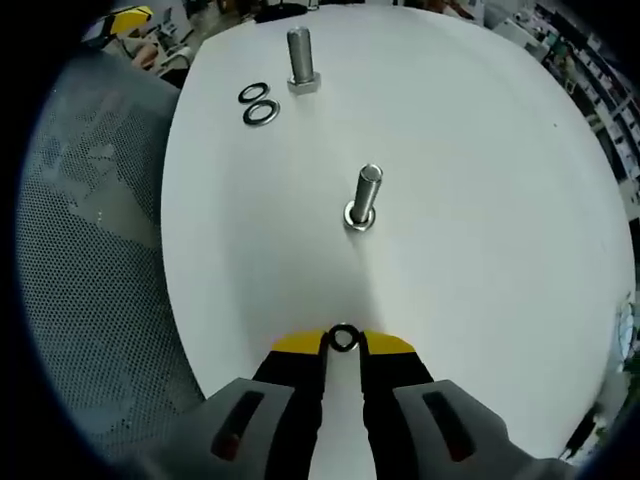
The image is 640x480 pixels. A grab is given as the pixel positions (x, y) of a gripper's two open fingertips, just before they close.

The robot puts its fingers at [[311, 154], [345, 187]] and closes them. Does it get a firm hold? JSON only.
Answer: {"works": false, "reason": "misses"}

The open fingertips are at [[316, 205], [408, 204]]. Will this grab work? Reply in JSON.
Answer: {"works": true}

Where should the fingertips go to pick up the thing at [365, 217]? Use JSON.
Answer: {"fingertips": [[333, 201], [392, 202]]}

